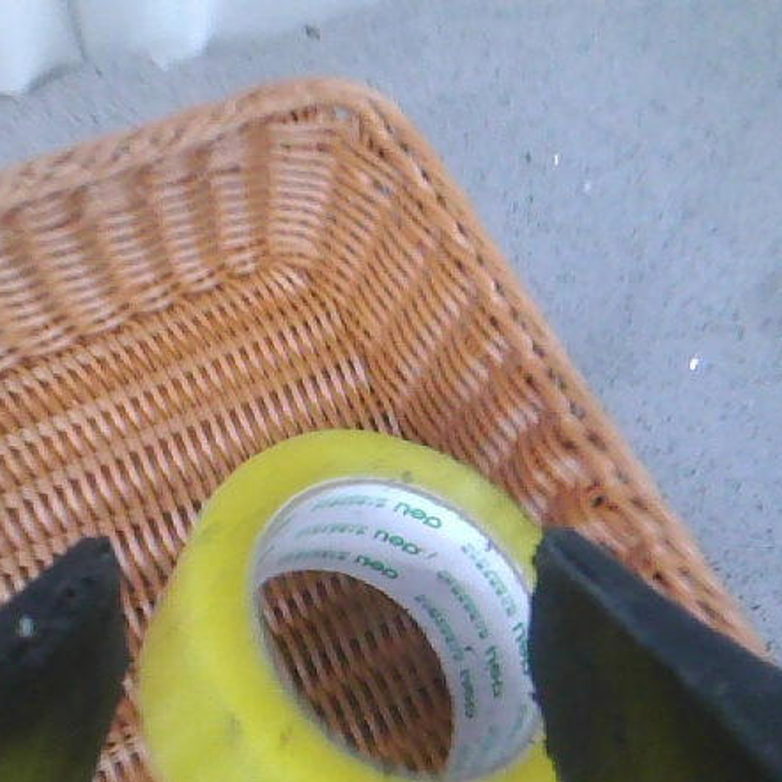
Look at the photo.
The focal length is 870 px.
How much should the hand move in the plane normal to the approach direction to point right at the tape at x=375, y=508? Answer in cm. The alignment correction needed for the tape at x=375, y=508 in the tool frame is 1.6 centimeters to the right and 4.1 centimeters down.
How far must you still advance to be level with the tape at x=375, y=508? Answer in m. About 0.111 meters along the axis.
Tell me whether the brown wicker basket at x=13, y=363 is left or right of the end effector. Left, as far as I can tell.
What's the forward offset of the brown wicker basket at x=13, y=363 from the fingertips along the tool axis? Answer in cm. Approx. 18.8 centimeters.
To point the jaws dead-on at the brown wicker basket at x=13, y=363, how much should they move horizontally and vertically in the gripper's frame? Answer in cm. Move the gripper 10.3 centimeters to the left and 2.5 centimeters down.
